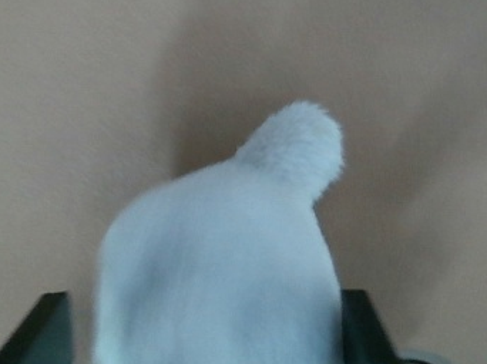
(1) How far the fingers are from the white plush toy at (225,313)? I need it in cm. Just the number.
Solution: 2.9
